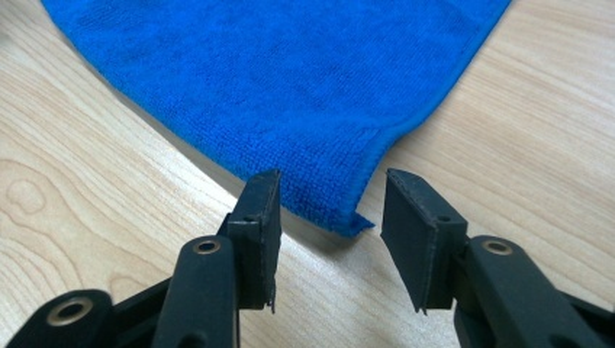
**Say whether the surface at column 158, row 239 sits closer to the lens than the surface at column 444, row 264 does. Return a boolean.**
False

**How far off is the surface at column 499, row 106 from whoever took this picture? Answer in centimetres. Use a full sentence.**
The z-distance from the camera to the surface at column 499, row 106 is 16.2 cm.

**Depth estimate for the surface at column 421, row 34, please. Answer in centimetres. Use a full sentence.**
The distance between the camera and the surface at column 421, row 34 comes out to 18.8 cm.

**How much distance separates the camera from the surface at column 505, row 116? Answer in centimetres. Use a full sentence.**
The camera is separated from the surface at column 505, row 116 by 15.8 cm.

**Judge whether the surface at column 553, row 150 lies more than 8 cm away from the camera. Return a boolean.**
True

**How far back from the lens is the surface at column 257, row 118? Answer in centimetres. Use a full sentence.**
The surface at column 257, row 118 is at a depth of 15.4 cm.

